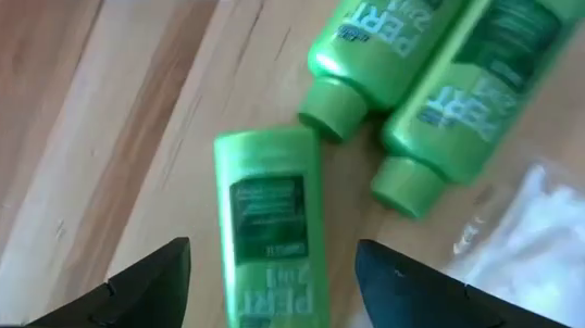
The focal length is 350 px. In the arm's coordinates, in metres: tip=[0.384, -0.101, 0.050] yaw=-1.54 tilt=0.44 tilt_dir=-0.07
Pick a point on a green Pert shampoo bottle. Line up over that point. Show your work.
Green Pert shampoo bottle: at (268, 159)
Where the gripper would land: (266, 255)
Gap right in the image ≈ 0.000 m
Gap up in the image ≈ 0.034 m
Image right, in the arm's axes = (cos(yaw), sin(yaw)) = (cos(-1.54), sin(-1.54)) = (0.031, -1.000)
Image up, in the arm's axes = (-sin(yaw), cos(yaw)) = (1.000, 0.031)
Move = gap right × image right + gap up × image up = 0.000 × (0.031, -1.000) + 0.034 × (1.000, 0.031) = (0.034, 0.001) m
Target = tip + move = (0.384, -0.101) + (0.034, 0.001) = (0.418, -0.100) m
Distance to move = √(0.034² + 0.001²) = 0.034 m
Lined up before the move (within 0.02 m)? 0.034 ≥ 0.02, so no
